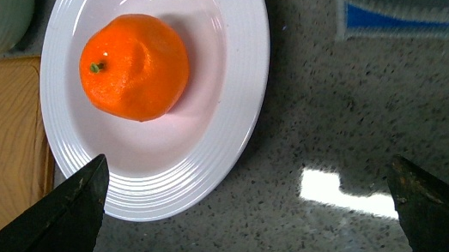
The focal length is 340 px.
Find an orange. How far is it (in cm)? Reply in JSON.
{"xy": [133, 62], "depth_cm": 20.8}
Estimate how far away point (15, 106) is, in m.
0.359
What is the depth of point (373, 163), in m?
0.183
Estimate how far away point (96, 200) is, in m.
0.091
